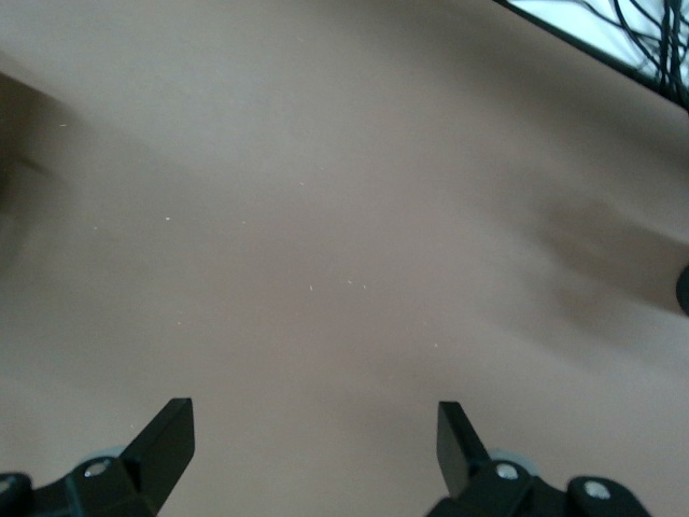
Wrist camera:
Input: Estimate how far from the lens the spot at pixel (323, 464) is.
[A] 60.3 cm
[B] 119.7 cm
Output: A
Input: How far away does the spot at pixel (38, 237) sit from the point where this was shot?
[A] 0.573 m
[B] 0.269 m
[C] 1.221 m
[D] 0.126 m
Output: A
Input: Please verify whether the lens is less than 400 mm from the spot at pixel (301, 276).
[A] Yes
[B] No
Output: B
